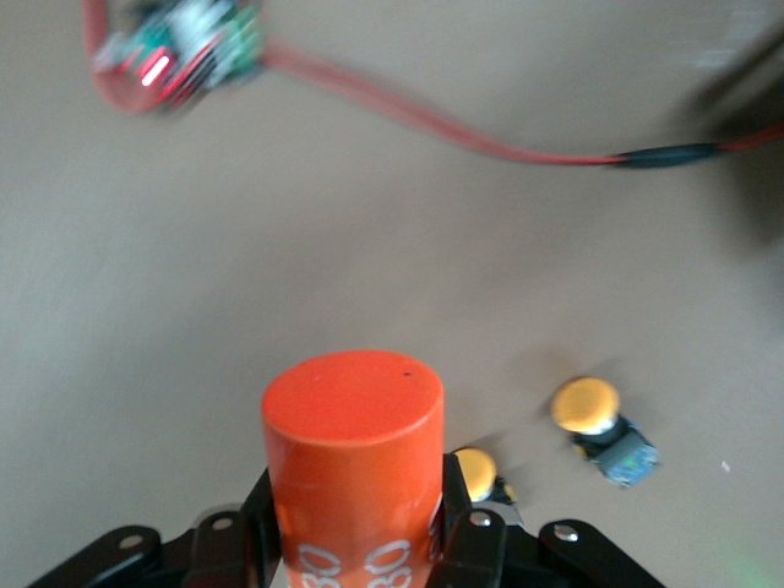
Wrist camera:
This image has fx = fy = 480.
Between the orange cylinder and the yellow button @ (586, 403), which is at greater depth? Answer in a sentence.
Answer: In this photo, of the orange cylinder and the yellow button @ (586, 403), the more distant one is the yellow button.
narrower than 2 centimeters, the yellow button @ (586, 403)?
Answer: No
